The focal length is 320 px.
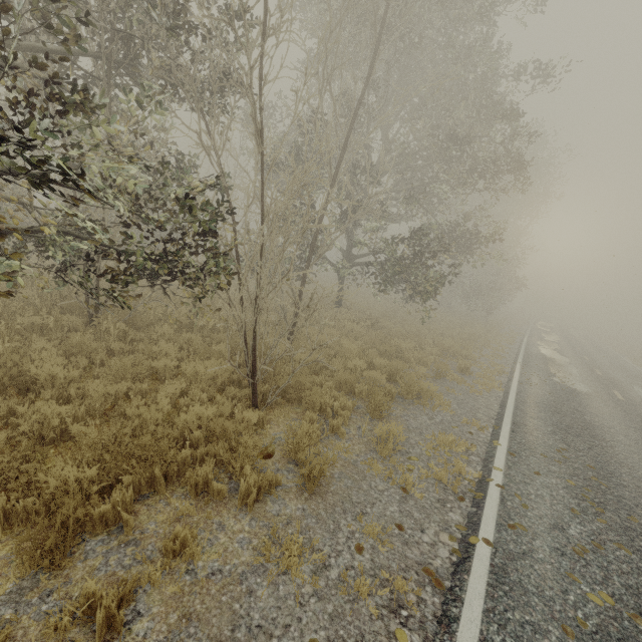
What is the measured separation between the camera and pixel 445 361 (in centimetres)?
1212

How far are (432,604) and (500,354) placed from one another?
1563cm

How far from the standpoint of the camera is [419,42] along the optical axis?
440 inches

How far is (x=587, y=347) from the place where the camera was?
28.0m

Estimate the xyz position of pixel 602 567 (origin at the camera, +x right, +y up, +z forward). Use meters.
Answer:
(3.58, -3.13, 4.09)

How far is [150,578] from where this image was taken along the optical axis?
295 cm

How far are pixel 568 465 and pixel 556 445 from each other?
88 centimetres

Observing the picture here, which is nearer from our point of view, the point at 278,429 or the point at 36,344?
the point at 278,429

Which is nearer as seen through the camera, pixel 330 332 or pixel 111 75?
pixel 111 75

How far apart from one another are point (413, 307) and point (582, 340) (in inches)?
859

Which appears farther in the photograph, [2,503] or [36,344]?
[36,344]

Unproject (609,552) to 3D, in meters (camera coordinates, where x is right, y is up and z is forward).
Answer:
(3.92, -3.15, 4.37)

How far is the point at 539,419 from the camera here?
8664 mm

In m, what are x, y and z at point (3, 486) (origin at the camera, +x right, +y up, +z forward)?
(-3.64, -1.89, 3.68)

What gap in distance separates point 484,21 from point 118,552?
710 inches

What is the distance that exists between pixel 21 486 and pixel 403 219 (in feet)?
67.0

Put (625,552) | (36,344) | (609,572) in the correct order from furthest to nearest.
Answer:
(36,344) > (625,552) > (609,572)

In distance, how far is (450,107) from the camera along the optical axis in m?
14.0

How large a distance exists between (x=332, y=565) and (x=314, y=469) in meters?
1.06

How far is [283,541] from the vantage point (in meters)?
3.67

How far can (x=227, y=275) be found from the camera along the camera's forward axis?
6.59 meters

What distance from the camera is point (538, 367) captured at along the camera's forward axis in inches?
600

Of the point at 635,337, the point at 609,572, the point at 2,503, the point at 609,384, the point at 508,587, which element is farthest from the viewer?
the point at 635,337
